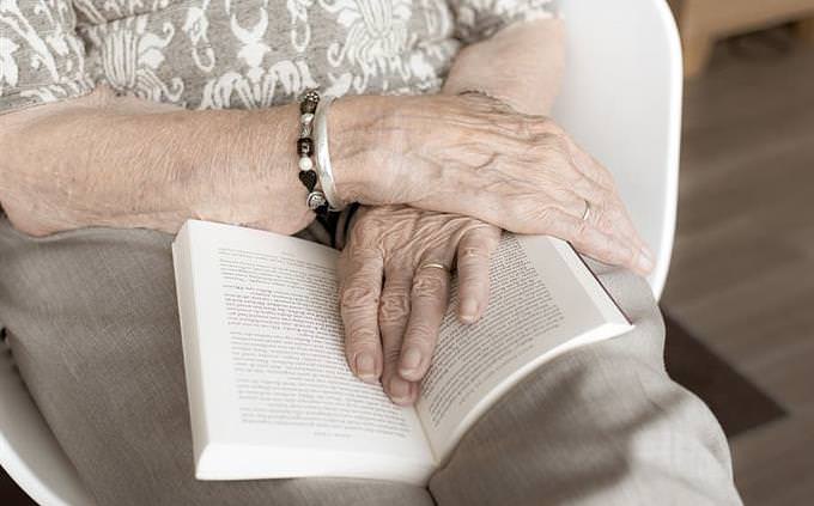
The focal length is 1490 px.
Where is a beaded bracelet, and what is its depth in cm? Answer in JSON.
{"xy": [308, 152], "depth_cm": 85.9}
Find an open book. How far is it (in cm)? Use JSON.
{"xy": [309, 378], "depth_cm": 77.8}
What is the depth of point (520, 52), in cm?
99.6
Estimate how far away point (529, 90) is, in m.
0.984
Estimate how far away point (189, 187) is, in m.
0.861
